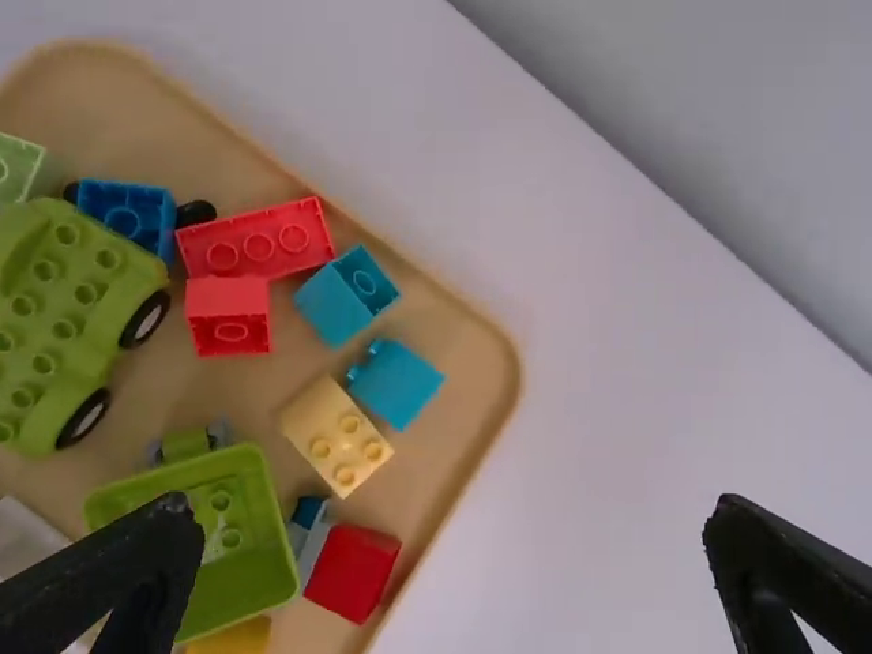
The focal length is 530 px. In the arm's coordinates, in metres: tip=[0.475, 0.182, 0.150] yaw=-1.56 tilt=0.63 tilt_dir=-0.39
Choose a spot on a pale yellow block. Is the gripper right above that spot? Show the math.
Pale yellow block: pixel (338, 435)
Where the gripper would land: (359, 447)
Offset right in the picture ≈ -0.009 m
Offset up in the picture ≈ 0.006 m
Picture right, in the arm's axes = (cos(yaw), sin(yaw)) = (cos(-1.56), sin(-1.56)) = (0.011, -1.000)
Picture up, in the arm's axes = (-sin(yaw), cos(yaw)) = (1.000, 0.011)
Move = offset right × picture right + offset up × picture up = -0.009 × (0.011, -1.000) + 0.006 × (1.000, 0.011) = (0.006, 0.009) m
Goal = tip + move = (0.475, 0.182) + (0.006, 0.009) = (0.481, 0.191) m
Length of the move = √(0.006² + 0.009²) = 0.011 m
Lined up (within 0.02 m)? 0.011 < 0.02, so yes
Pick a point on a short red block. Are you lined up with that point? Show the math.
Short red block: pixel (226, 312)
Where the gripper would land: (359, 447)
Offset right in the picture ≈ -0.055 m
Offset up in the picture ≈ 0.057 m
Picture right, in the arm's axes = (cos(yaw), sin(yaw)) = (cos(-1.56), sin(-1.56)) = (0.011, -1.000)
Picture up, in the arm's axes = (-sin(yaw), cos(yaw)) = (1.000, 0.011)
Move = offset right × picture right + offset up × picture up = -0.055 × (0.011, -1.000) + 0.057 × (1.000, 0.011) = (0.056, 0.056) m
Goal = tip + move = (0.475, 0.182) + (0.056, 0.056) = (0.531, 0.238) m
Length of the move = √(0.056² + 0.056²) = 0.079 m
Lined up (within 0.02 m)? 0.079 ≥ 0.02, so no
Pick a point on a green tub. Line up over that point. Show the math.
Green tub: pixel (252, 557)
Where the gripper would land: (359, 447)
Offset right in the picture ≈ -0.043 m
Offset up in the picture ≈ -0.042 m
Picture right, in the arm's axes = (cos(yaw), sin(yaw)) = (cos(-1.56), sin(-1.56)) = (0.011, -1.000)
Picture up, in the arm's axes = (-sin(yaw), cos(yaw)) = (1.000, 0.011)
Move = offset right × picture right + offset up × picture up = -0.043 × (0.011, -1.000) + (-0.042) × (1.000, 0.011) = (-0.042, 0.043) m
Goal = tip + move = (0.475, 0.182) + (-0.042, 0.043) = (0.433, 0.225) m
Length of the move = √((-0.042)² + 0.043²) = 0.060 m
Lined up before moving (within 0.02 m)? 0.060 ≥ 0.02, so no
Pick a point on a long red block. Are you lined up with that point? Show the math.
Long red block: pixel (258, 243)
Where the gripper would land: (359, 447)
Offset right in the picture ≈ -0.046 m
Offset up in the picture ≈ 0.093 m
Picture right, in the arm's axes = (cos(yaw), sin(yaw)) = (cos(-1.56), sin(-1.56)) = (0.011, -1.000)
Picture up, in the arm's axes = (-sin(yaw), cos(yaw)) = (1.000, 0.011)
Move = offset right × picture right + offset up × picture up = -0.046 × (0.011, -1.000) + 0.093 × (1.000, 0.011) = (0.092, 0.047) m
Goal = tip + move = (0.475, 0.182) + (0.092, 0.047) = (0.567, 0.229) m
Length of the move = √(0.092² + 0.047²) = 0.103 m
Lined up (within 0.02 m)? 0.103 ≥ 0.02, so no
